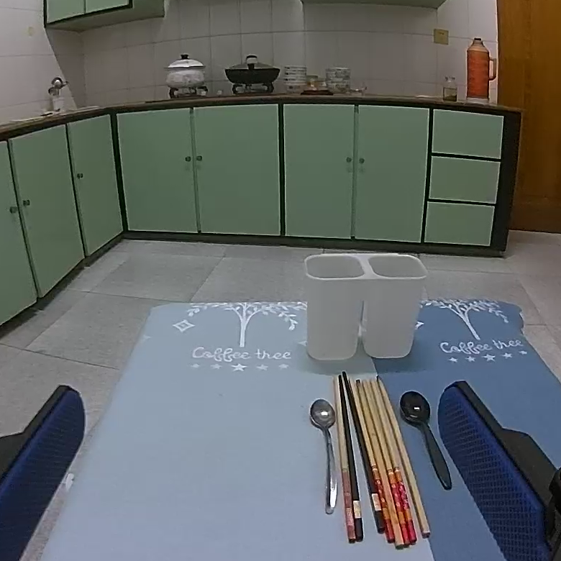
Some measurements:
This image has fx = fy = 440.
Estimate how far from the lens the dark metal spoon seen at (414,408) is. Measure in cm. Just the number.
45.6
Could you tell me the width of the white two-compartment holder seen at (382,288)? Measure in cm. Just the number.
14.3
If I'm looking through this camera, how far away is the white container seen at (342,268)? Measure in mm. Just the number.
572
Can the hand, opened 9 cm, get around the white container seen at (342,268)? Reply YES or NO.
YES
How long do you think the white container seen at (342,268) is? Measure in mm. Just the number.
139
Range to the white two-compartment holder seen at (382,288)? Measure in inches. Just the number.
20.5
